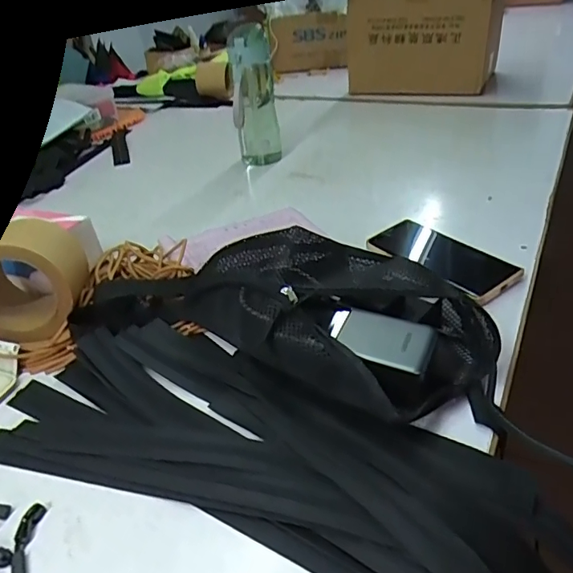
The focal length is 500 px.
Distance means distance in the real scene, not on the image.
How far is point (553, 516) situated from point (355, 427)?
14.1cm

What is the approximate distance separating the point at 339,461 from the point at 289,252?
0.766ft

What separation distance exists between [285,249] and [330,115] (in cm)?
67.6

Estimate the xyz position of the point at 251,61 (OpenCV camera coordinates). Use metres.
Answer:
(-0.052, -0.334, 0.740)

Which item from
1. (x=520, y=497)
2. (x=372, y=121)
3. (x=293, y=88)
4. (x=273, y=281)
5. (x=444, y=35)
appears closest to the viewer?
(x=520, y=497)

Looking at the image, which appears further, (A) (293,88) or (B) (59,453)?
(A) (293,88)

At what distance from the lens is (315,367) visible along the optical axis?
15.92 inches

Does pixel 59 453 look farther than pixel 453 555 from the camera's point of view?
Yes

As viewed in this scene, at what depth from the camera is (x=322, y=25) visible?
1.288m

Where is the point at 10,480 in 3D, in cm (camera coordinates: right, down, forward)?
(-20.8, 14.6, 37.6)

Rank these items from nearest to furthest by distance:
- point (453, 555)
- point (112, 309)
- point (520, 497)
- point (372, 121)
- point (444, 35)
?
point (453, 555)
point (520, 497)
point (112, 309)
point (444, 35)
point (372, 121)

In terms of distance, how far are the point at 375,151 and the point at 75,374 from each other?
809 millimetres

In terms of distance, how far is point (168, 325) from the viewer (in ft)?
1.604

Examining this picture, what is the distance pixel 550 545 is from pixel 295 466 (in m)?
0.171

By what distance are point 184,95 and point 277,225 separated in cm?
73.6

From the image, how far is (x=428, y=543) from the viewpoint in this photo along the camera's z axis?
30.4 cm

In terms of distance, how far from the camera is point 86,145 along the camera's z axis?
956mm

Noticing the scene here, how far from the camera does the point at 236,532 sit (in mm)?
330

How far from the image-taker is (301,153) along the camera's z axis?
111.1 centimetres

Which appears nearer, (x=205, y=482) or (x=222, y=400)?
(x=205, y=482)

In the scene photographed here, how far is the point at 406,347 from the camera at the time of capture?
0.389 m

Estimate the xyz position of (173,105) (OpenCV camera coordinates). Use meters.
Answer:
(-0.276, -0.444, 1.224)

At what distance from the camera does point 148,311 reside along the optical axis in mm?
493
